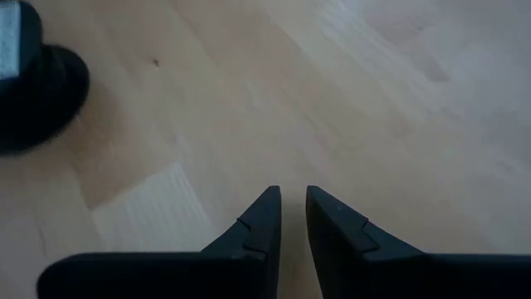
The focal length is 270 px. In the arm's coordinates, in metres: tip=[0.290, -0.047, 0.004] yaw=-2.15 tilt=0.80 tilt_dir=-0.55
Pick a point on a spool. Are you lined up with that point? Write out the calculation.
Spool: at (32, 91)
Where the gripper would land if lowered straight down: (292, 203)
Gap right in the image ≈ -0.111 m
Gap up in the image ≈ 0.041 m
Image right, in the arm's axes = (cos(yaw), sin(yaw)) = (cos(-2.15), sin(-2.15)) = (-0.547, -0.837)
Image up, in the arm's axes = (-sin(yaw), cos(yaw)) = (0.837, -0.547)
Move = gap right × image right + gap up × image up = -0.111 × (-0.547, -0.837) + 0.041 × (0.837, -0.547) = (0.095, 0.070) m
Goal = tip + move = (0.290, -0.047) + (0.095, 0.070) = (0.385, 0.023) m
Length of the move = √(0.095² + 0.070²) = 0.118 m
Lined up (within 0.02 m)? 0.118 ≥ 0.02, so no
